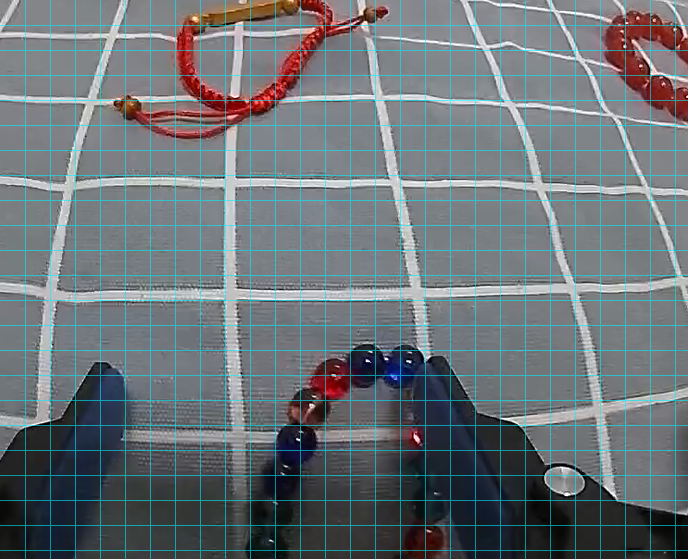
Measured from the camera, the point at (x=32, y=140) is 158 mm away.
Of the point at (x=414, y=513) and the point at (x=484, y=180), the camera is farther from the point at (x=484, y=180).
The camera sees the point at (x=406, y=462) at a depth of 135 mm.
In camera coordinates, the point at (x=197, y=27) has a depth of 192 mm.
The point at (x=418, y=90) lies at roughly 191 mm from the camera.
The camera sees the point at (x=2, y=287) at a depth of 134 mm.
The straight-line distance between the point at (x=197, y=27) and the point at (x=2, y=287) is 120 mm.
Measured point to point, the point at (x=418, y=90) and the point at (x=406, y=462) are 124 mm apart.
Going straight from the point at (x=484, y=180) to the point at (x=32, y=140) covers 145 mm.
